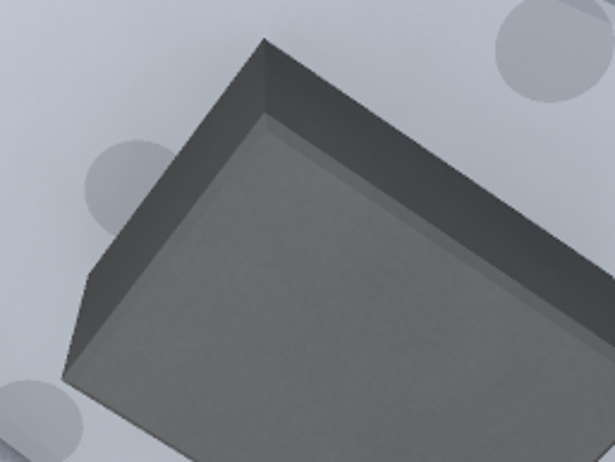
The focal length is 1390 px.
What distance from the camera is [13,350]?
0.192m

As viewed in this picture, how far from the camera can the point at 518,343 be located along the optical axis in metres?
0.159

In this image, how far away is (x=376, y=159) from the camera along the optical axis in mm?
161

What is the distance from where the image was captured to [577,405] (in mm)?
162

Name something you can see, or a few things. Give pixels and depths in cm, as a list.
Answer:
- block [360, 333]: 15.8 cm

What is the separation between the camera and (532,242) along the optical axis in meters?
0.175
